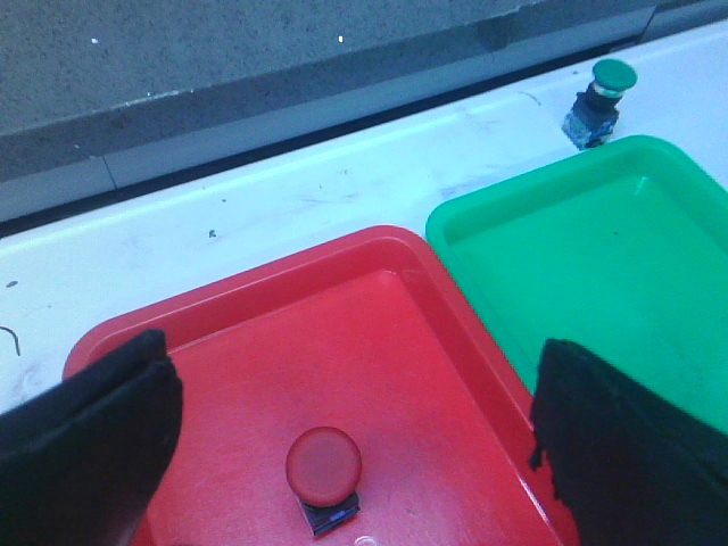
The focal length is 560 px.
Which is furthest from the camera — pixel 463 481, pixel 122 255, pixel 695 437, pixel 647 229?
pixel 647 229

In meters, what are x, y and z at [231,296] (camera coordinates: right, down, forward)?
(-0.092, 0.034, 0.386)

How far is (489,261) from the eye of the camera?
451mm

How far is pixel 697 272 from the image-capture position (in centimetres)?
45.7

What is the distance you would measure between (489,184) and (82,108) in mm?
332

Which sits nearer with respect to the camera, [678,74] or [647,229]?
[647,229]

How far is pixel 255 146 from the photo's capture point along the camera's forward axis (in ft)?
1.648

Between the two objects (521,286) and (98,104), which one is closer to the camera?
(98,104)

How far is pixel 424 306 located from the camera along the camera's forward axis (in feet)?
1.346

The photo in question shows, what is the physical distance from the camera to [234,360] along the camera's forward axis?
38.6 centimetres

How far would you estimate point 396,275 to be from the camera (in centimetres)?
43.2

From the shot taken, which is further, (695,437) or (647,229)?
(647,229)

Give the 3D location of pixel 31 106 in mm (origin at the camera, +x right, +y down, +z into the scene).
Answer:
(-230, -97, 388)

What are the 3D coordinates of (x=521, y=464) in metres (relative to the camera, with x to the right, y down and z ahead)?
(0.097, 0.134, 0.346)

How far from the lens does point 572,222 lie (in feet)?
1.580

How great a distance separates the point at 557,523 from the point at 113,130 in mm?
391

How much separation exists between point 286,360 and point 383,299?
8.6cm

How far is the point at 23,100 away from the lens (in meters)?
0.390

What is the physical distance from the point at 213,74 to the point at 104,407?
1.269ft

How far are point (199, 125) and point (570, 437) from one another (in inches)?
15.83

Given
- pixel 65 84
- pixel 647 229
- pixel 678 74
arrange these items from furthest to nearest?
pixel 678 74 > pixel 647 229 > pixel 65 84

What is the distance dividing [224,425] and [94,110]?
233 millimetres

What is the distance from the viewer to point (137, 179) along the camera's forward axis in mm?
469
